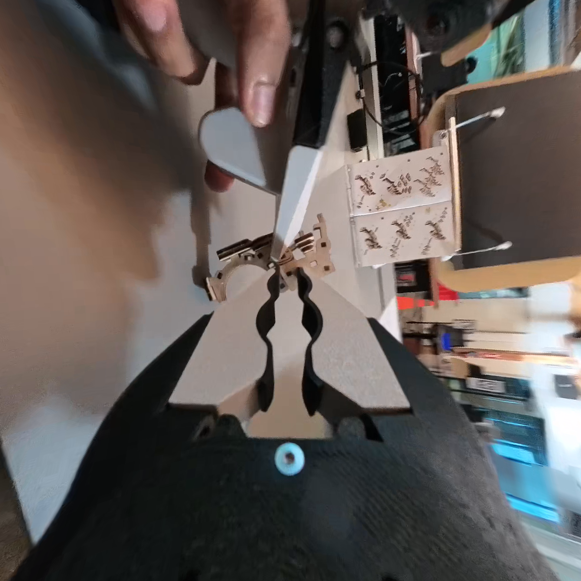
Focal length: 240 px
How far is pixel (111, 339) from me, looking through this camera, in cm? 12.3
Roughly how much farther back than pixel (238, 366) is pixel (33, 482), in cm? 2.4
Need to know the nearer one: pixel (566, 303) or pixel (247, 353). pixel (247, 353)
Which is farther out, pixel (537, 525) or pixel (444, 365)? pixel (537, 525)
Pixel (444, 365) and pixel (247, 353): distance, in cm? 443.2
